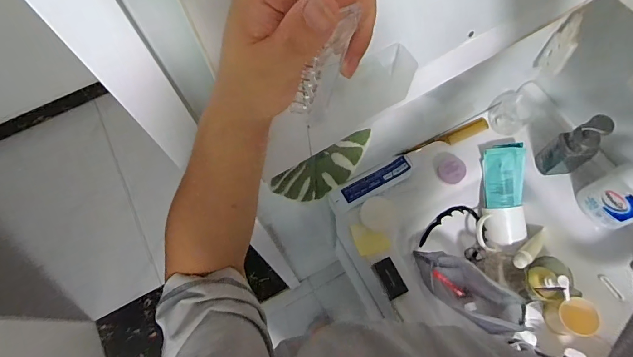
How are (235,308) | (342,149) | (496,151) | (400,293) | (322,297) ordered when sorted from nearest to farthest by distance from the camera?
(235,308)
(342,149)
(400,293)
(496,151)
(322,297)

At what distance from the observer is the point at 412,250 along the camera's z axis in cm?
77.7

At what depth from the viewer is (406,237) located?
0.755 metres

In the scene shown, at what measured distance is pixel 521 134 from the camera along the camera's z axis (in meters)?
0.774

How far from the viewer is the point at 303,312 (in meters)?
1.465

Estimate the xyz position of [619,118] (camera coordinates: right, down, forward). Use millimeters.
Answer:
(556, -110, 667)

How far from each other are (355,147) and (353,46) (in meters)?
0.371

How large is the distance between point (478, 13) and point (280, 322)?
4.427 feet

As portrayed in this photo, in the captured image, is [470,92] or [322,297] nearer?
[470,92]

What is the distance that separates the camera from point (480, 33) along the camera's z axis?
14.92 inches

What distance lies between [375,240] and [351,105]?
412 mm

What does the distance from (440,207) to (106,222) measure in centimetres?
152.7

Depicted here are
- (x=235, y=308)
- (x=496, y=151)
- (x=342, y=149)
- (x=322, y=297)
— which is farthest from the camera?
(x=322, y=297)

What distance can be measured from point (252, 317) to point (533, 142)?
70.8 cm

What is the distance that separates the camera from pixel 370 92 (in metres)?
0.333

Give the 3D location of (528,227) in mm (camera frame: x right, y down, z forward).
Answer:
(447, 103, 764)

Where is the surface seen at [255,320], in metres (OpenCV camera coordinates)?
(-0.054, 0.125, 0.321)

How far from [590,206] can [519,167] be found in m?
0.139

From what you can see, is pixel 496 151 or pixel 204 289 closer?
pixel 204 289

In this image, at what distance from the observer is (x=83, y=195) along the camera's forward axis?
1.594 m

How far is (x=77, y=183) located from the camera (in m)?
1.568

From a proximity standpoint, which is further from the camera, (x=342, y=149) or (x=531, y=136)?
(x=531, y=136)

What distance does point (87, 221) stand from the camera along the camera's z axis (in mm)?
1609
